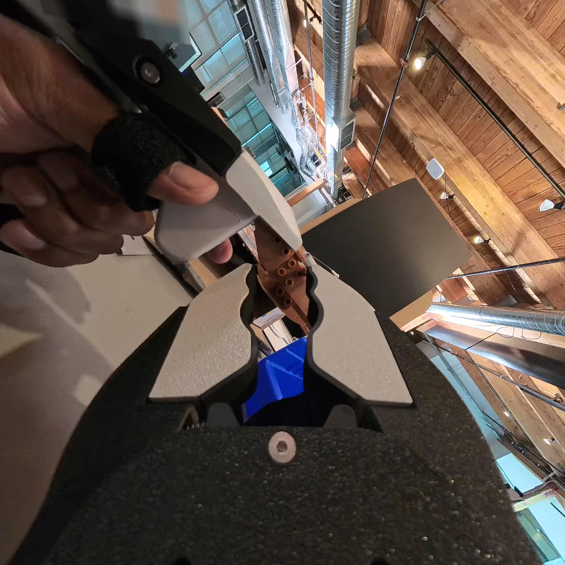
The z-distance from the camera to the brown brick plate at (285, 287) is 0.14 meters.
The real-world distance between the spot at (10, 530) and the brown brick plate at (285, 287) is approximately 0.15 meters.
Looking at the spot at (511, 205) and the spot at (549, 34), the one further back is the spot at (511, 205).
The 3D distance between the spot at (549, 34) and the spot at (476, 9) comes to 0.58 meters.
